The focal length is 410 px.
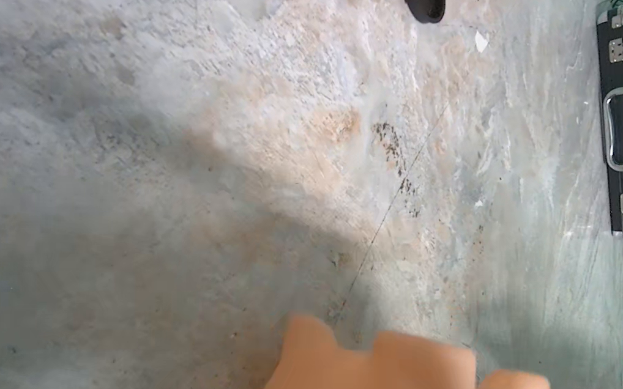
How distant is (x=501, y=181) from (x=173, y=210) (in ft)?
0.844

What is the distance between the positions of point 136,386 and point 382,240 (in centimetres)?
12.5

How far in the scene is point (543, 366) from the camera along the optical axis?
1.157ft

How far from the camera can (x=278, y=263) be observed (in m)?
0.170

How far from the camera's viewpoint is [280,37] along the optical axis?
179mm

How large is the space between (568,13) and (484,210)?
0.312 metres

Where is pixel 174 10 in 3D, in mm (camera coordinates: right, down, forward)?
(-45, -59, 151)

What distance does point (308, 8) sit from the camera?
0.190 metres

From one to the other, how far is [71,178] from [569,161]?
467mm

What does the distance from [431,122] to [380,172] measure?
0.195ft

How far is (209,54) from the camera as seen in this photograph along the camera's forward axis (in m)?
0.158

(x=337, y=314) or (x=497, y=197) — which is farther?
(x=497, y=197)

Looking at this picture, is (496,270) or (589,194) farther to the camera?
(589,194)

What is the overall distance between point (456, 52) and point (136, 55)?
208 mm

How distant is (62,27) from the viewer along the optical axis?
13.1 cm

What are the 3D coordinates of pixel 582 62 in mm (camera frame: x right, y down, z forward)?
(339, -153, 479)

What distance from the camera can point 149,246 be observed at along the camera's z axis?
14.0 centimetres

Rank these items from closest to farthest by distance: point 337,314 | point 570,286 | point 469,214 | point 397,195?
point 337,314 → point 397,195 → point 469,214 → point 570,286

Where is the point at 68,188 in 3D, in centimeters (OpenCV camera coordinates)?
(-6.8, -0.1, 12.8)

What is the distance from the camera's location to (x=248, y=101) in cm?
16.7

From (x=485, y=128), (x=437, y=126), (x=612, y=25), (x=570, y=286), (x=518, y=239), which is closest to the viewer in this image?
(x=437, y=126)

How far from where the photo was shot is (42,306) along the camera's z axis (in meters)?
0.122

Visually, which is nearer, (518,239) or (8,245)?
(8,245)
